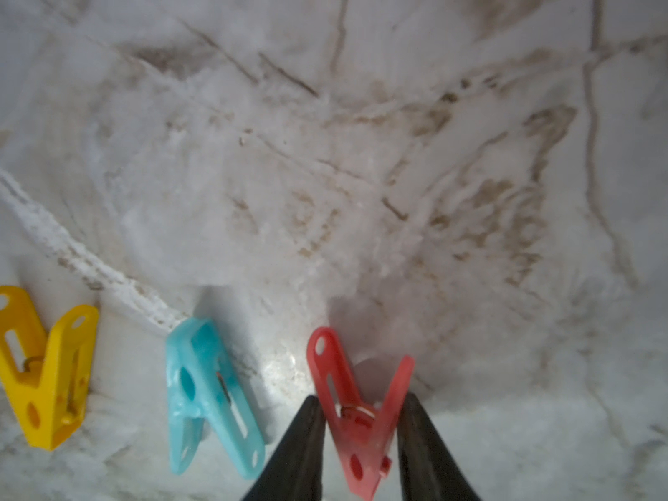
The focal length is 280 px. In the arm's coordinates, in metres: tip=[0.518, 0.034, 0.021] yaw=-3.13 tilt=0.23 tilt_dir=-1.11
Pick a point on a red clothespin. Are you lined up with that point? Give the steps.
Red clothespin: pixel (363, 426)
Going straight down, the gripper lands at: (364, 410)
Error right in the image ~ 0.001 m
Error up in the image ~ 0.002 m
Image right, in the arm's axes = (cos(yaw), sin(yaw)) = (cos(-3.13), sin(-3.13)) = (-1.000, -0.012)
Image up, in the arm's axes = (-sin(yaw), cos(yaw)) = (0.012, -1.000)
Move = error right * image right + error up * image up = 0.001 * (-1.000, -0.012) + 0.002 * (0.012, -1.000) = (-0.001, -0.002) m
Goal = tip + move = (0.518, 0.034) + (-0.001, -0.002) = (0.517, 0.032) m
Distance to move = sqrt((-0.001)**2 + (-0.002)**2) = 0.002 m
Lined up (within 0.02 m)? 0.002 < 0.02, so yes
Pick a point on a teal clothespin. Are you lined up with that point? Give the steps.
Teal clothespin: pixel (205, 390)
Going straight down, the gripper lands at: (364, 410)
Error right in the image ~ -0.047 m
Error up in the image ~ 0.012 m
Image right, in the arm's axes = (cos(yaw), sin(yaw)) = (cos(-3.13), sin(-3.13)) = (-1.000, -0.012)
Image up, in the arm's axes = (-sin(yaw), cos(yaw)) = (0.012, -1.000)
Move = error right * image right + error up * image up = -0.047 * (-1.000, -0.012) + 0.012 * (0.012, -1.000) = (0.047, -0.011) m
Goal = tip + move = (0.518, 0.034) + (0.047, -0.011) = (0.565, 0.023) m
Distance to move = sqrt(0.047**2 + (-0.011)**2) = 0.048 m
Lined up (within 0.02 m)? 0.048 >= 0.02, so no
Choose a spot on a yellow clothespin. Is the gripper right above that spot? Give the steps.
Yellow clothespin: pixel (46, 387)
Going straight down, the gripper lands at: (364, 410)
Error right in the image ~ -0.102 m
Error up in the image ~ 0.009 m
Image right, in the arm's axes = (cos(yaw), sin(yaw)) = (cos(-3.13), sin(-3.13)) = (-1.000, -0.012)
Image up, in the arm's axes = (-sin(yaw), cos(yaw)) = (0.012, -1.000)
Move = error right * image right + error up * image up = -0.102 * (-1.000, -0.012) + 0.009 * (0.012, -1.000) = (0.102, -0.008) m
Goal = tip + move = (0.518, 0.034) + (0.102, -0.008) = (0.620, 0.026) m
Distance to move = sqrt(0.102**2 + (-0.008)**2) = 0.102 m
Lined up (within 0.02 m)? 0.102 >= 0.02, so no
